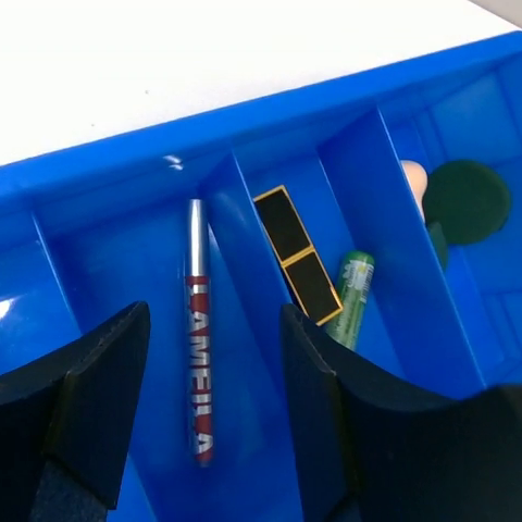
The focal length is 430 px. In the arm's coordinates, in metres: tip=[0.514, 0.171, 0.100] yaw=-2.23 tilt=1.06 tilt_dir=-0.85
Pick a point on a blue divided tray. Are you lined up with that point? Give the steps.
Blue divided tray: at (0, 263)
Going straight down, the gripper lands at: (174, 316)
Error right in the picture ≈ -0.082 m
Error up in the picture ≈ 0.024 m
Picture right, in the arm's axes = (cos(yaw), sin(yaw)) = (cos(-2.23), sin(-2.23)) = (-0.612, -0.790)
Picture up, in the arm's axes = (-sin(yaw), cos(yaw)) = (0.790, -0.612)
Move = error right × picture right + error up × picture up = -0.082 × (-0.612, -0.790) + 0.024 × (0.790, -0.612) = (0.069, 0.050) m
Goal = tip + move = (0.514, 0.171) + (0.069, 0.050) = (0.583, 0.221) m
Distance to move = √(0.069² + 0.050²) = 0.085 m
Lined up (within 0.02 m)? 0.085 ≥ 0.02, so no
